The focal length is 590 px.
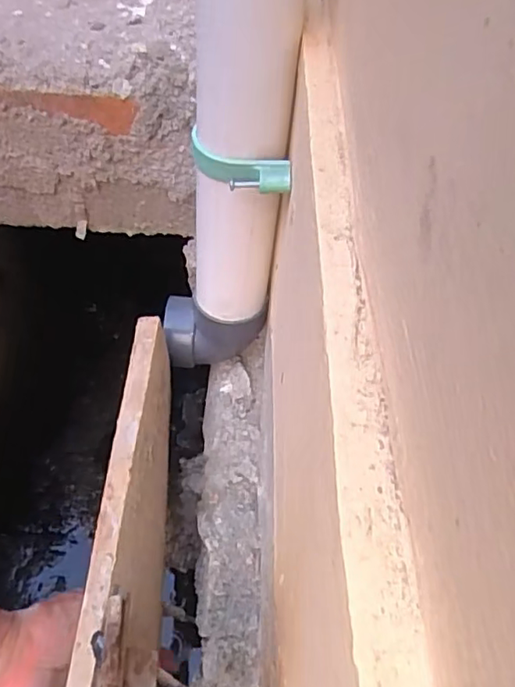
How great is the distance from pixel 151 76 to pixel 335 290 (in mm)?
319

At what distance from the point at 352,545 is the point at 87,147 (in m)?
0.41

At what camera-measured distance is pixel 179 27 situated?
472mm

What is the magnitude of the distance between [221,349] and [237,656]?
0.778ft

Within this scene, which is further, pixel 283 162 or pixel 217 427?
pixel 217 427

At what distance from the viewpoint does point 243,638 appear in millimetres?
402

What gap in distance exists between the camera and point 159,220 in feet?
1.76

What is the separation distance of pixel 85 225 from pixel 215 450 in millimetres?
241

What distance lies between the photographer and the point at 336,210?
0.24 metres

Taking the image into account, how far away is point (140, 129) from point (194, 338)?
179 mm

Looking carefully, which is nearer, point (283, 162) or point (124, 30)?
point (283, 162)

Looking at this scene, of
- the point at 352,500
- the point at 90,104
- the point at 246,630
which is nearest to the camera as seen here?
the point at 352,500

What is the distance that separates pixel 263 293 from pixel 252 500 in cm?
16.2

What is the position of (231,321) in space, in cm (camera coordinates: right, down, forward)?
(-2.2, -1.8, 48.2)

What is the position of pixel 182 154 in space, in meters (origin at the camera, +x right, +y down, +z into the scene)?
(-0.063, -0.157, 0.482)

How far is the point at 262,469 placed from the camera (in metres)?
0.47

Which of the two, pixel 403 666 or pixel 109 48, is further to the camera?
pixel 109 48

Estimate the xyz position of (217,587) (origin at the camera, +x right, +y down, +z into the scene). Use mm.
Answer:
(-29, 176, 430)

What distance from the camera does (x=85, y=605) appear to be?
34.2 cm

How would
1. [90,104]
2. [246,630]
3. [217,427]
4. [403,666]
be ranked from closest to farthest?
[403,666] → [246,630] → [90,104] → [217,427]

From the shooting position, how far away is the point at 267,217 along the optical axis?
1.374ft

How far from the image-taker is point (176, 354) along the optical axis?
1.767ft

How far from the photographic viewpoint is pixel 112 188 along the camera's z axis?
506mm
